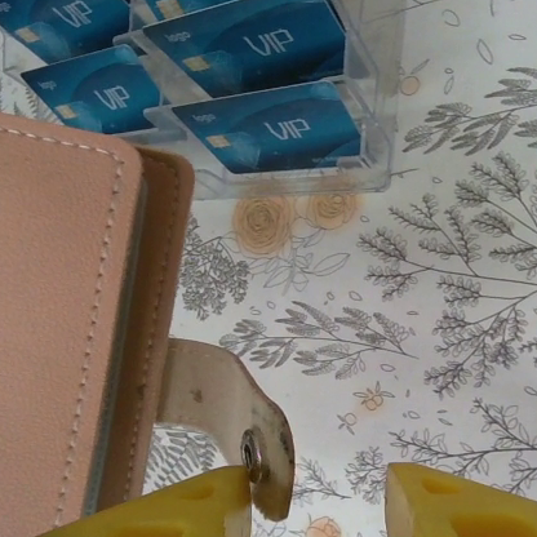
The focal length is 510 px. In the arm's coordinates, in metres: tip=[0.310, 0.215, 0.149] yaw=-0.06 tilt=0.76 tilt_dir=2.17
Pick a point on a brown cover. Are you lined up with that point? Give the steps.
Brown cover: pixel (20, 211)
Spot straight below the gripper: (318, 489)
Gap right in the picture ≈ -0.032 m
Gap up in the picture ≈ 0.048 m
Picture right, in the arm's axes = (cos(yaw), sin(yaw)) = (cos(-0.06), sin(-0.06)) = (0.998, -0.060)
Picture up, in the arm's axes = (-sin(yaw), cos(yaw)) = (0.060, 0.998)
Move = gap right · picture right + gap up · picture up = -0.032 · (0.998, -0.060) + 0.048 · (0.060, 0.998) = (-0.029, 0.050) m
New position = tip + move = (0.310, 0.215) + (-0.029, 0.050) = (0.281, 0.265) m
Distance to move = √((-0.029)² + 0.050²) = 0.058 m
Lined up (within 0.02 m)? 0.058 ≥ 0.02, so no
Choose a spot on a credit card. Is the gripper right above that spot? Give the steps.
Credit card: pixel (298, 127)
Spot straight below the gripper: (318, 489)
Gap right in the picture ≈ -0.062 m
Gap up in the picture ≈ 0.130 m
Picture right, in the arm's axes = (cos(yaw), sin(yaw)) = (cos(-0.06), sin(-0.06)) = (0.998, -0.060)
Picture up, in the arm's axes = (-sin(yaw), cos(yaw)) = (0.060, 0.998)
Move = gap right · picture right + gap up · picture up = -0.062 · (0.998, -0.060) + 0.130 · (0.060, 0.998) = (-0.054, 0.133) m
New position = tip + move = (0.310, 0.215) + (-0.054, 0.133) = (0.256, 0.348) m
Distance to move = √((-0.054)² + 0.133²) = 0.144 m
Lined up (within 0.02 m)? 0.144 ≥ 0.02, so no
